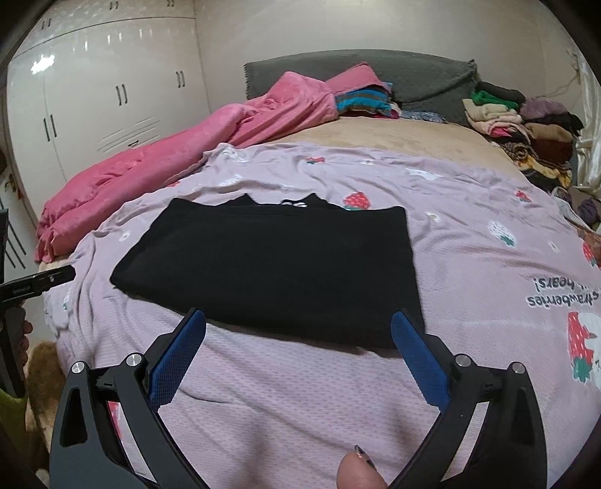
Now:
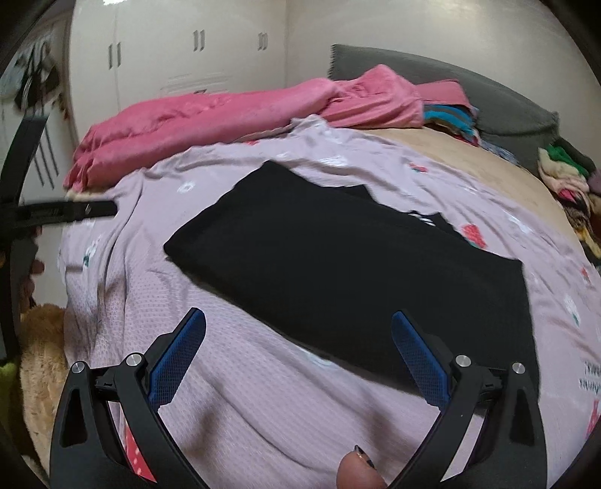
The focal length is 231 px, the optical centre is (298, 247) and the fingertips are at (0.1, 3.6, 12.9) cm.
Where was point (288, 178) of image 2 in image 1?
[186, 208]
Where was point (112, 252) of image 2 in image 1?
[80, 295]
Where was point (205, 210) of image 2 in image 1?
[131, 249]
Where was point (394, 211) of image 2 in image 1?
[272, 205]
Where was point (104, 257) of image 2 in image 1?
[75, 300]
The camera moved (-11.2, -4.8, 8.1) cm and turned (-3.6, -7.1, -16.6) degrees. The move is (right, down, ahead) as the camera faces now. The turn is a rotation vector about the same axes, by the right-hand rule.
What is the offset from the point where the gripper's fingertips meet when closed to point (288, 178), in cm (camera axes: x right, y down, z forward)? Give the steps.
Match in image 1: (186, 208)
Lens distortion: too large to triangulate
Depth ~ 32.4 cm
Right of the camera ~ -1.5 cm
Down from the camera ~ -9.9 cm
Offset = (right, down, depth) - fingertips = (-1.5, -9.9, 32.4) - (0.1, 3.6, 12.9) = (-1.6, -13.5, 19.5) cm
Between the fingers? no
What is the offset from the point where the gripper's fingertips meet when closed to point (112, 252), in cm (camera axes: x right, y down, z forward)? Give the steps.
Match in image 1: (80, 295)
Lens distortion: too large to triangulate
Depth ~ 21.4 cm
Right of the camera ~ -22.8 cm
Down from the camera ~ 0.6 cm
Offset = (right, down, depth) - fingertips = (-22.8, 0.6, 21.4) - (0.1, 3.6, 12.9) = (-22.9, -3.0, 8.5) cm
Between the fingers? no
